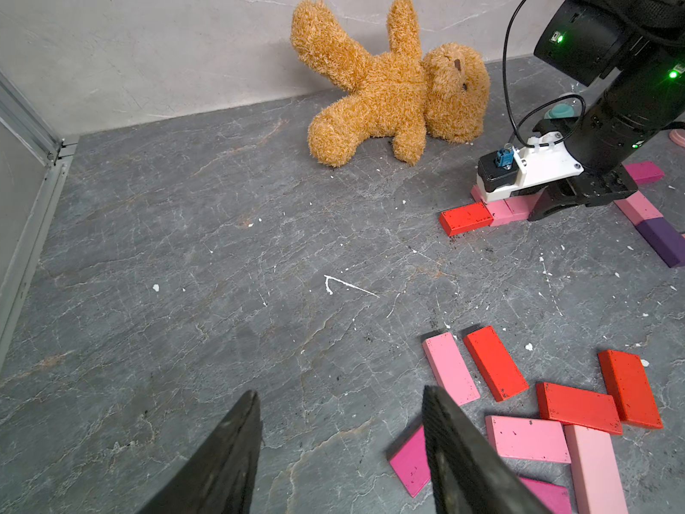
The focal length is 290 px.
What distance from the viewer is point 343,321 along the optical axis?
1.024 feet

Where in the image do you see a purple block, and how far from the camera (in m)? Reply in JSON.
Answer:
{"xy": [665, 242], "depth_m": 0.335}

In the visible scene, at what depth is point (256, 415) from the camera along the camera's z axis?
0.300 ft

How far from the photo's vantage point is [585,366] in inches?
11.13

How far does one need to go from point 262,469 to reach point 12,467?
21.6 cm

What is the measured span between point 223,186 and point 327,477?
1.173ft

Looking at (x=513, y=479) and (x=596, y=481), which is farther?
(x=596, y=481)

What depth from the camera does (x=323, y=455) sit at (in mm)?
253

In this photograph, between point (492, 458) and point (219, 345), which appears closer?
point (492, 458)

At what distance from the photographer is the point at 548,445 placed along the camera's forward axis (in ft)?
0.789

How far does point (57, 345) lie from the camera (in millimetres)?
306

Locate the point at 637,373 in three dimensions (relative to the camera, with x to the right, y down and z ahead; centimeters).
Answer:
(27.3, 10.0, 26.9)

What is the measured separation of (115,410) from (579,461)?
40.6 centimetres

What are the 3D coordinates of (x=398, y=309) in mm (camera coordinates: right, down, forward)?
(62, 53, 317)

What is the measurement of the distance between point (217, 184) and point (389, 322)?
307 mm

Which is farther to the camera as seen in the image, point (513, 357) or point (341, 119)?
point (341, 119)

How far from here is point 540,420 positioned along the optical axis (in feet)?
0.819

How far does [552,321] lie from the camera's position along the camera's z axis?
30.6 centimetres
